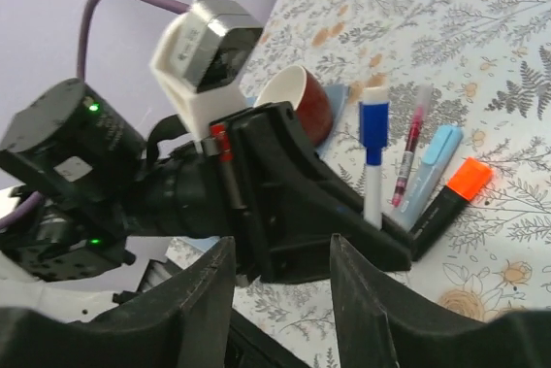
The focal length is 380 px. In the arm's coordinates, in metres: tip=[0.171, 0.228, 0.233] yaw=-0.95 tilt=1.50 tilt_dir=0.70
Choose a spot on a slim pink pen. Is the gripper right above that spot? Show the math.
Slim pink pen: at (423, 103)
Going straight down, the gripper lands at: (511, 340)
Offset right in the image ≈ -0.011 m
Offset up in the image ≈ 0.246 m
Image right, in the arm's axes = (cos(yaw), sin(yaw)) = (cos(-0.95), sin(-0.95)) = (0.582, -0.813)
Image up, in the arm's axes = (-sin(yaw), cos(yaw)) = (0.813, 0.582)
Move = offset right * image right + offset up * image up = -0.011 * (0.582, -0.813) + 0.246 * (0.813, 0.582) = (0.194, 0.152) m
Goal = tip + move = (0.171, 0.228) + (0.194, 0.152) = (0.365, 0.380) m
Length of the move = sqrt(0.194^2 + 0.152^2) = 0.246 m
Lined up (within 0.02 m)? 0.246 >= 0.02, so no
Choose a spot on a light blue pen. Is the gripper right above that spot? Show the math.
Light blue pen: at (448, 135)
Going straight down, the gripper lands at: (511, 340)
Offset right in the image ≈ 0.006 m (measured in the arm's xy plane; from this camera angle, the point appears left of the landing spot)
Offset up in the image ≈ 0.184 m
Image right, in the arm's axes = (cos(yaw), sin(yaw)) = (cos(-0.95), sin(-0.95)) = (0.582, -0.813)
Image up, in the arm's axes = (-sin(yaw), cos(yaw)) = (0.813, 0.582)
Move = offset right * image right + offset up * image up = 0.006 * (0.582, -0.813) + 0.184 * (0.813, 0.582) = (0.153, 0.102) m
Goal = tip + move = (0.171, 0.228) + (0.153, 0.102) = (0.324, 0.330) m
Length of the move = sqrt(0.153^2 + 0.102^2) = 0.184 m
Lined up (within 0.02 m)? 0.184 >= 0.02, so no
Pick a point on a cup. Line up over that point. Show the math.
Cup: at (293, 85)
Going straight down, the gripper lands at: (511, 340)
Offset right in the image ≈ -0.151 m
Offset up in the image ≈ 0.348 m
Image right, in the arm's axes = (cos(yaw), sin(yaw)) = (cos(-0.95), sin(-0.95)) = (0.582, -0.813)
Image up, in the arm's axes = (-sin(yaw), cos(yaw)) = (0.813, 0.582)
Move = offset right * image right + offset up * image up = -0.151 * (0.582, -0.813) + 0.348 * (0.813, 0.582) = (0.195, 0.325) m
Goal = tip + move = (0.171, 0.228) + (0.195, 0.325) = (0.366, 0.553) m
Length of the move = sqrt(0.195^2 + 0.325^2) = 0.379 m
Lined up already (within 0.02 m)? 0.379 >= 0.02, so no
